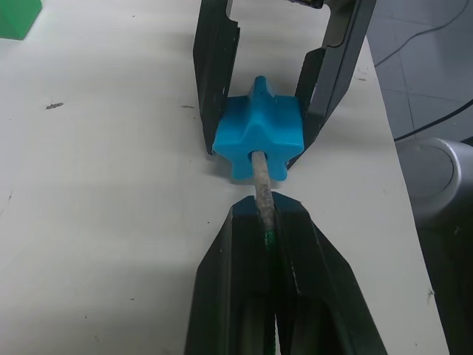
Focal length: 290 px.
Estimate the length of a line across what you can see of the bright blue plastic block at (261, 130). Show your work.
Actual size ≈ 3.8 cm
Opposite edges: (233, 177), (283, 96)
Apparent size = √((283 - 233)² + (177 - 96)²) = 95 px
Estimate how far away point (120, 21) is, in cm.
17.1
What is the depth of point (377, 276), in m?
0.113
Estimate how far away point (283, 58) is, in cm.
16.5
